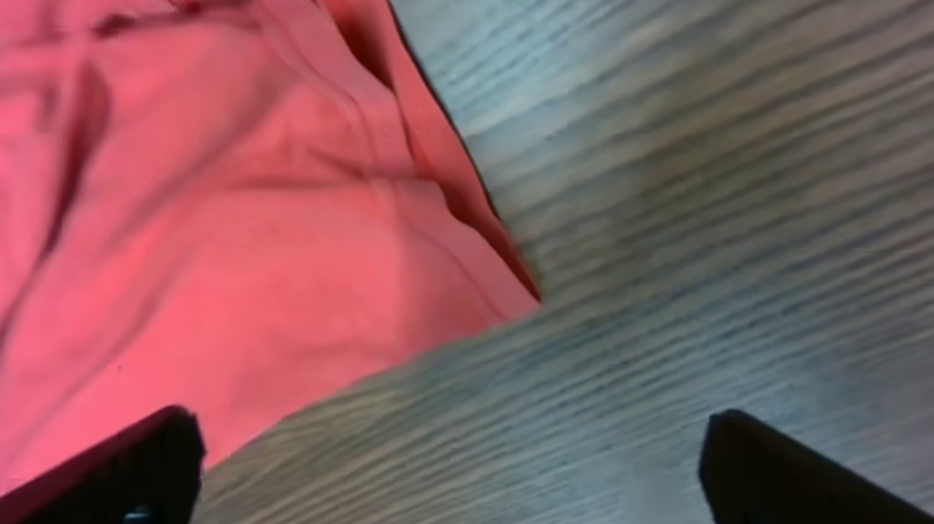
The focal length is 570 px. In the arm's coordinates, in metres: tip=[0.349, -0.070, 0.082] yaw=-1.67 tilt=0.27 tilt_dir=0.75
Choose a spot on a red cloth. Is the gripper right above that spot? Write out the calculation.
Red cloth: pixel (199, 234)
Going straight down, the gripper lands at: (509, 272)
Gap right in the picture ~ -0.111 m
Gap up in the picture ~ 0.005 m
Picture right, in the arm's axes = (cos(yaw), sin(yaw)) = (cos(-1.67), sin(-1.67)) = (-0.099, -0.995)
Picture up, in the arm's axes = (-sin(yaw), cos(yaw)) = (0.995, -0.099)
Move = gap right * picture right + gap up * picture up = -0.111 * (-0.099, -0.995) + 0.005 * (0.995, -0.099) = (0.016, 0.110) m
Goal = tip + move = (0.349, -0.070) + (0.016, 0.110) = (0.365, 0.040) m
Distance to move = sqrt(0.016**2 + 0.110**2) = 0.111 m
Lined up (within 0.02 m)? 0.111 >= 0.02, so no
